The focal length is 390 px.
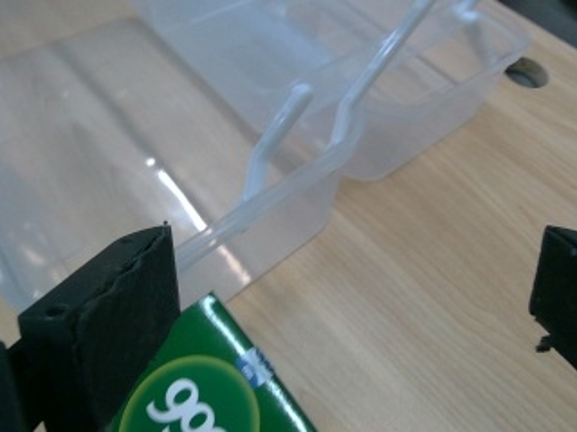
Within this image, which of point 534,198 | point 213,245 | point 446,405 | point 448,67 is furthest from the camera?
point 448,67

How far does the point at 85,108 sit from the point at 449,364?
358 mm

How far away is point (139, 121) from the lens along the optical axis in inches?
13.77

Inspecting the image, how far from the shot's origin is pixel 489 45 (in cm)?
33.9

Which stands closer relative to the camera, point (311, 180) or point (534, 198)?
point (311, 180)

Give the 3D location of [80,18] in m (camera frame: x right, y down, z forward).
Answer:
(-0.214, -0.204, 0.420)

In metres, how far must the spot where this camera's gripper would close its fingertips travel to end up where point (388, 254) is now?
0.186

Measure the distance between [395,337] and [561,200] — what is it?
194 mm

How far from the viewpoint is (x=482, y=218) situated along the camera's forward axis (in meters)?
0.303

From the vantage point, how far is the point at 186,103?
1.191 feet

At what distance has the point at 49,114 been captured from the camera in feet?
1.151

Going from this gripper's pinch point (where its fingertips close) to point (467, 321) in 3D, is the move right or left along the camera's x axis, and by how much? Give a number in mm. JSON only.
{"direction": "right", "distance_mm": 107}

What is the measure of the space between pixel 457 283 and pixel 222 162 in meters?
0.206

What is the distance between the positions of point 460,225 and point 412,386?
0.129 metres

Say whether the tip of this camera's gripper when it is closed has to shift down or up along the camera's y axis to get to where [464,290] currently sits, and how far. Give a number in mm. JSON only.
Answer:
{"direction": "down", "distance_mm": 47}

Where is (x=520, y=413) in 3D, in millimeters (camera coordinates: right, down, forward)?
(146, 124, 235)

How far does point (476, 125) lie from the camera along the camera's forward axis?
35.5 centimetres

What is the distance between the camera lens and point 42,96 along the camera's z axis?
36.1 centimetres

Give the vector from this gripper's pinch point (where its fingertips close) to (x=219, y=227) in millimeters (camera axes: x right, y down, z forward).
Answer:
(-50, -1, 75)

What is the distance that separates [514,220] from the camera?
0.995 feet

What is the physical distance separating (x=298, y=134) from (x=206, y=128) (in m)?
0.080

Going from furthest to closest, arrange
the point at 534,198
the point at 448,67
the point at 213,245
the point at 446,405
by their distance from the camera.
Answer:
the point at 448,67
the point at 534,198
the point at 446,405
the point at 213,245

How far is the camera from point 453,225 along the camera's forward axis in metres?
0.299

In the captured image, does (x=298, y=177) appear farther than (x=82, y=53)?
No

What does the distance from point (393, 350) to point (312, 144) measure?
0.180 m

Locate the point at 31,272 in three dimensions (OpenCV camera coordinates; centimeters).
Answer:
(-17.2, 3.8, 27.6)
